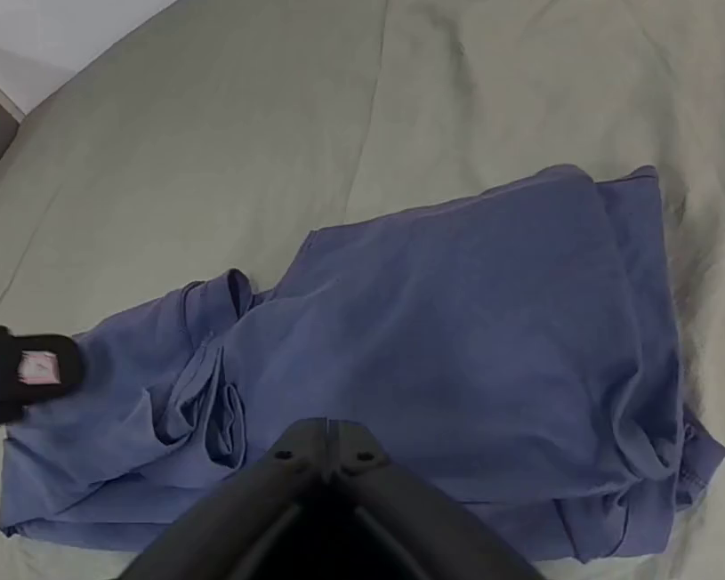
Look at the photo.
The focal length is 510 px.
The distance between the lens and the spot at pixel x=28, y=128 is 1.035 meters.
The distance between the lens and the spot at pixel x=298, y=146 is 0.395 meters.
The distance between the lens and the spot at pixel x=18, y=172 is 0.819 meters.
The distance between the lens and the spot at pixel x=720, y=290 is 0.194 meters.
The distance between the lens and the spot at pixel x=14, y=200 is 0.717 meters.
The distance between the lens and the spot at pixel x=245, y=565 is 0.065 meters.
